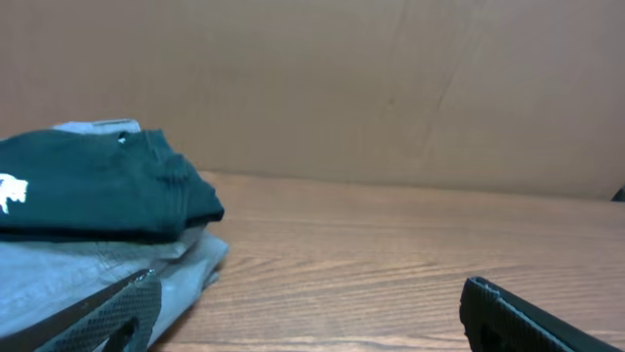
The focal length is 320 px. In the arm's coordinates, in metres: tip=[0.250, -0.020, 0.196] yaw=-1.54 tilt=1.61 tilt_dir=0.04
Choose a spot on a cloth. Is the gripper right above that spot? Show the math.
Cloth: at (94, 186)
Where the gripper would land: below the picture
Gap right in the picture ≈ -0.176 m
Gap up in the picture ≈ 0.166 m
Picture right, in the arm's axes = (cos(yaw), sin(yaw)) = (cos(-1.54), sin(-1.54)) = (0.031, -1.000)
Picture up, in the arm's axes = (-sin(yaw), cos(yaw)) = (1.000, 0.031)
Move = gap right · picture right + gap up · picture up = -0.176 · (0.031, -1.000) + 0.166 · (1.000, 0.031) = (0.161, 0.181) m
New position = tip + move = (0.250, -0.020) + (0.161, 0.181) = (0.411, 0.161) m
Distance to move = √(0.161² + 0.181²) = 0.242 m
Lined up (within 0.02 m)? 0.242 ≥ 0.02, so no
